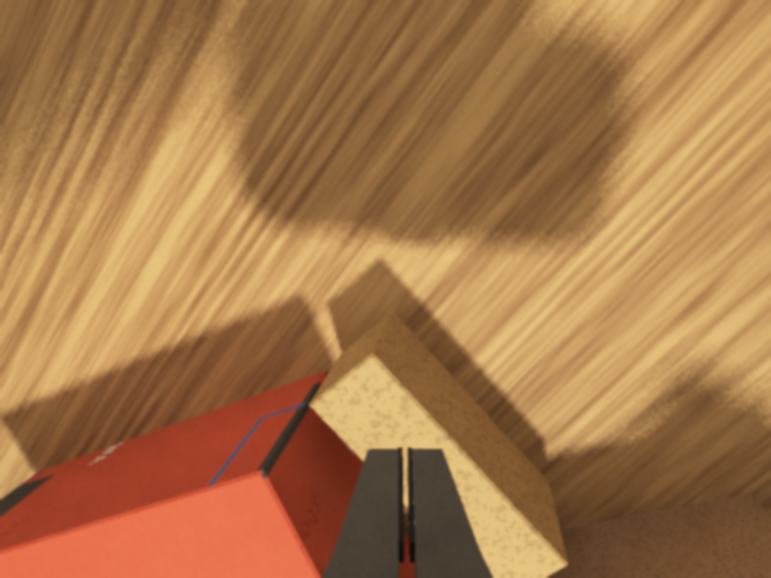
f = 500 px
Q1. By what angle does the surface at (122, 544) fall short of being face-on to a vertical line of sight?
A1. approximately 0 deg

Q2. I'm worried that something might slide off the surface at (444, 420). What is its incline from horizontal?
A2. approximately 89 deg

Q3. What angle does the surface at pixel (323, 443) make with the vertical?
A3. approximately 0 deg

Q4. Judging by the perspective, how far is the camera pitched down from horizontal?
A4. approximately 72 deg

